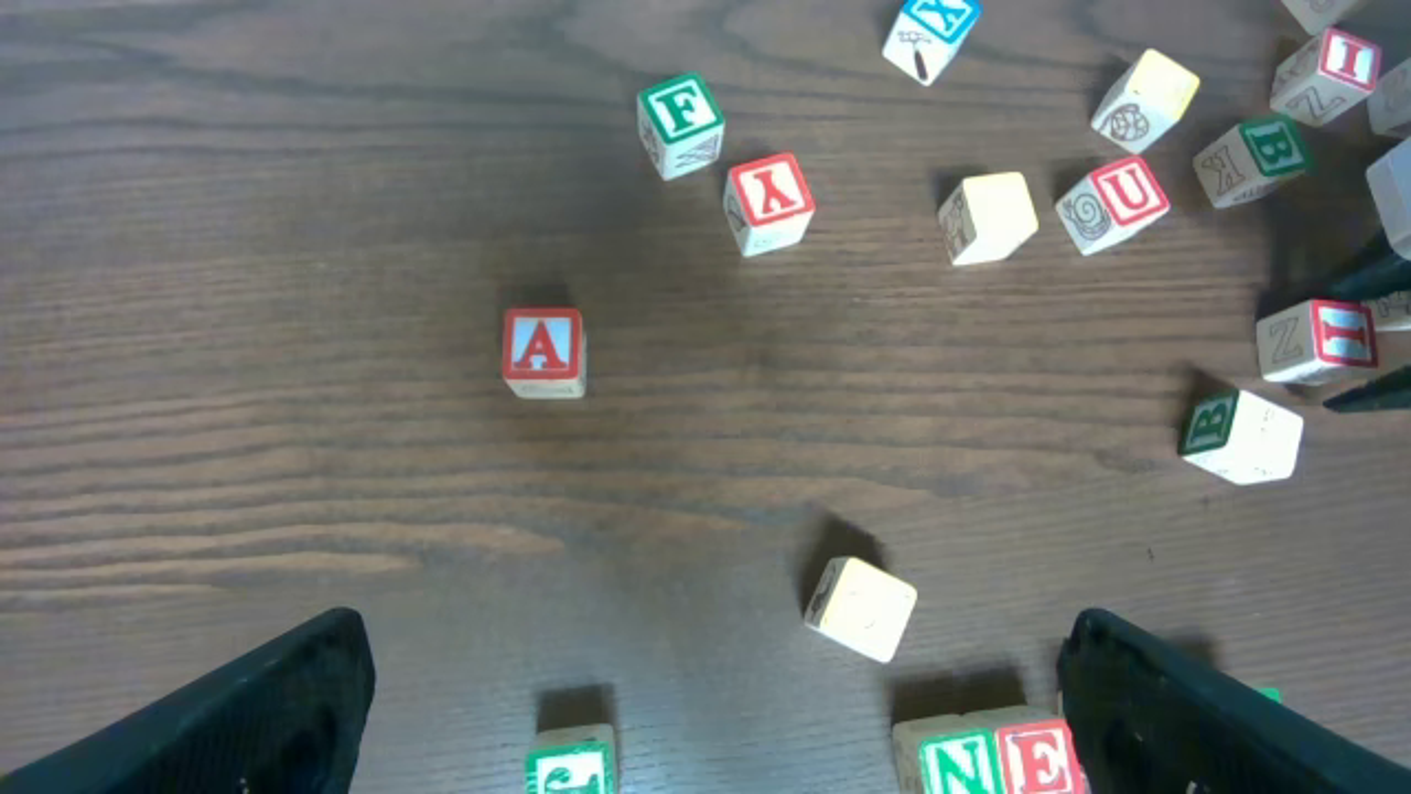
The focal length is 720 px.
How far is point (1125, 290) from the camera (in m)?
0.35
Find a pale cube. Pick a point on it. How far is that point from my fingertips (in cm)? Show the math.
Where the fingertips would meet: at (703, 650), depth: about 9.5 cm
Pale cube: at (1242, 437), depth: about 30.0 cm
Ahead = object depth - fingertip depth = 30.0 - 9.5 = 20.5 cm
Right of the fingertips: about 22.6 cm
Down from the fingertips: about -1.6 cm
Total distance = sqrt(ahead^2 + right^2 + down^2) = sqrt(20.5^2 + 22.6^2 + (-1.6)^2) = 30.6 cm
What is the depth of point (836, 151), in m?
0.35
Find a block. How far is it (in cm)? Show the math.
Location: (865, 598)
Edge pixels: (817, 585), (902, 627)
Size in the image = sqrt((902 - 817)^2 + (627 - 585)^2) = 95 px
Real size: about 3.5 cm
Depth = focal length * real size / size in the image = 720 * 3.5 / 95 = 26.5 cm
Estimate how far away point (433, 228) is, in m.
0.33
